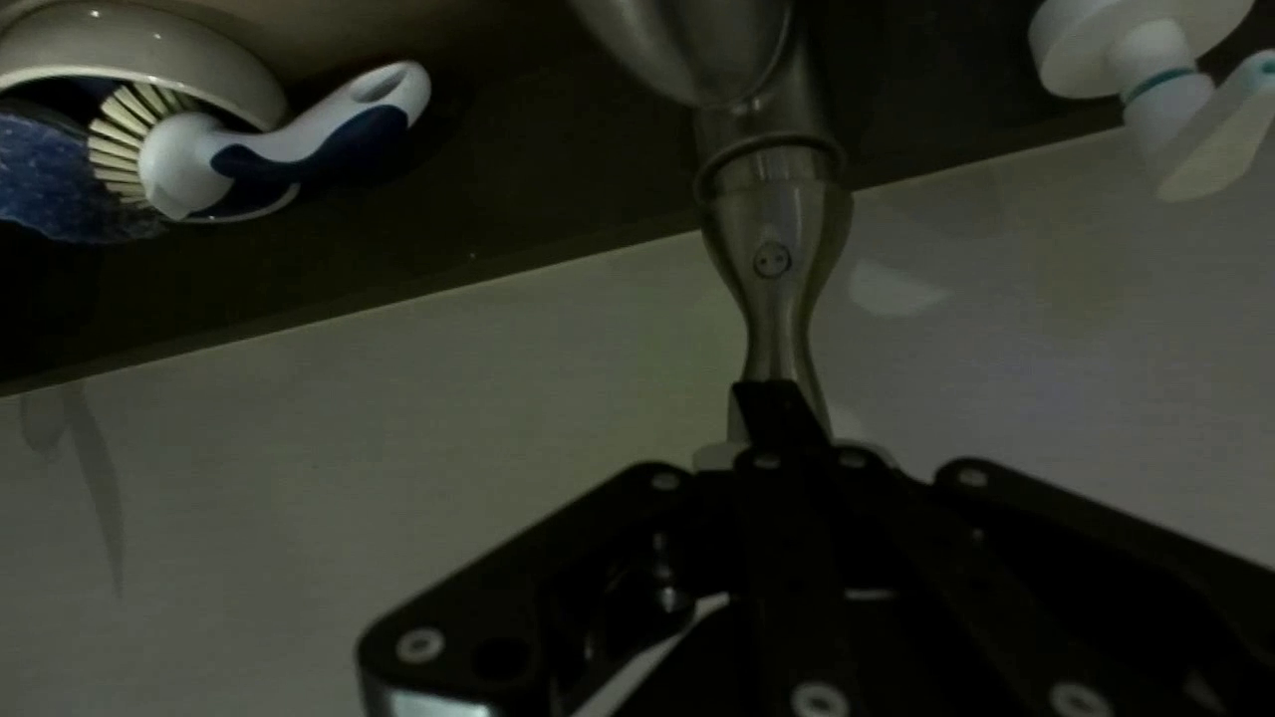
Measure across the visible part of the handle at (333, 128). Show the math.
Real span ≈ 10.8 cm
Edges: (218, 173), (431, 90)
Span in the image = sqrt((431 - 218)^2 + (173 - 90)^2) = 229 px
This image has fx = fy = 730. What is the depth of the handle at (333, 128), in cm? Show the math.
Depth = focal length * real span / span in the image = 730 * 10.8 / 229 = 34.4 cm
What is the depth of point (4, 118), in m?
0.31
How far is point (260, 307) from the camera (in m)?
0.43
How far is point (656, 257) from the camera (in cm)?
36.7
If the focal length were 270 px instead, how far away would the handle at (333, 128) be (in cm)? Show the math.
Depth = focal length * real span / span in the image = 270 * 10.8 / 229 = 12.7 cm
